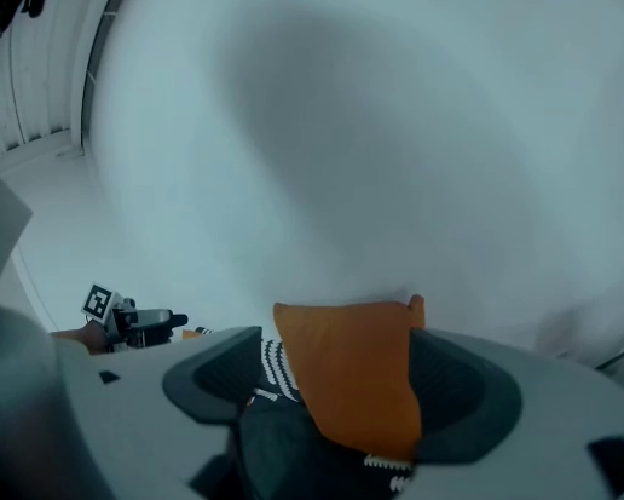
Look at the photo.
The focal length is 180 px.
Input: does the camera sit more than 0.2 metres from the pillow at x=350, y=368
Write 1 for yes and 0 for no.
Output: 1
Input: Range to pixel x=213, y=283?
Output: 0.665 metres.
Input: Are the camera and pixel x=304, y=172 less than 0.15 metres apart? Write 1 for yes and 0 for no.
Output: 0
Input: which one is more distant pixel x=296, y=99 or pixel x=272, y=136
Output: Pixel x=272, y=136.
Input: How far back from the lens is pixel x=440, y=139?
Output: 0.196 metres.
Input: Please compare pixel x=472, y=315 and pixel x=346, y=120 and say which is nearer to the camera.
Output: Pixel x=346, y=120.
